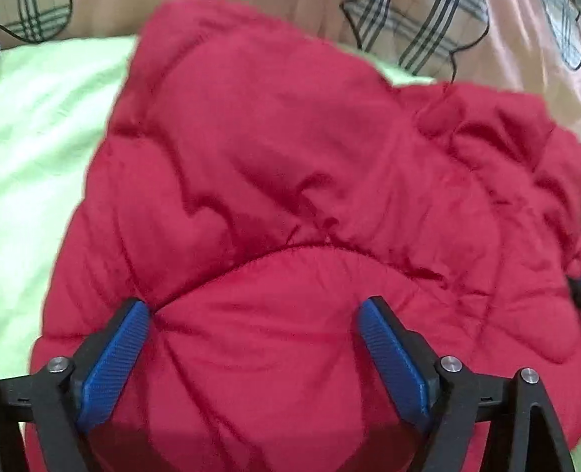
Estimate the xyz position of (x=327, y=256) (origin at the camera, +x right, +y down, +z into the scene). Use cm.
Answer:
(1.6, 0.9, 12.9)

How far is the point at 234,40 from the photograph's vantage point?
5.56 inches

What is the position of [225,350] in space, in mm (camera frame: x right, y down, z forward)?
(-23, 43, 108)

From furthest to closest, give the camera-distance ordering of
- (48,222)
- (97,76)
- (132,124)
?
(97,76)
(48,222)
(132,124)

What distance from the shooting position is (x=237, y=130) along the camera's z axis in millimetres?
127

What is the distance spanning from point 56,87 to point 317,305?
13.39 inches

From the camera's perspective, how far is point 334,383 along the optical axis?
4.21 inches

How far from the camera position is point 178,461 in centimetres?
8.2

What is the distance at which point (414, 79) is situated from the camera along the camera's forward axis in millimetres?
368

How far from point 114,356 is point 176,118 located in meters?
0.106

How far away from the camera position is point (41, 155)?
0.700ft

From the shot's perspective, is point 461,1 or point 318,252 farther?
point 461,1

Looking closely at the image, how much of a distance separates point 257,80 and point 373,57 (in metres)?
0.309

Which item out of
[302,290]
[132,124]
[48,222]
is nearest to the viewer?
[302,290]

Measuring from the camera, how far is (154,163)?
0.131 meters

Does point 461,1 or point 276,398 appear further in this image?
point 461,1

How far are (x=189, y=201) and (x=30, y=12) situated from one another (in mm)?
422

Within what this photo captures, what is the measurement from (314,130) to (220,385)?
0.371ft

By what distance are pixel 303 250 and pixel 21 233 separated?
0.230 meters

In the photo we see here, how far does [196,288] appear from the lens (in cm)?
12.2

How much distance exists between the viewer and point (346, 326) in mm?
120

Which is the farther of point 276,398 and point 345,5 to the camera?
point 345,5

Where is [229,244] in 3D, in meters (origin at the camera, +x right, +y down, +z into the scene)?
(-0.025, 0.004, 0.126)
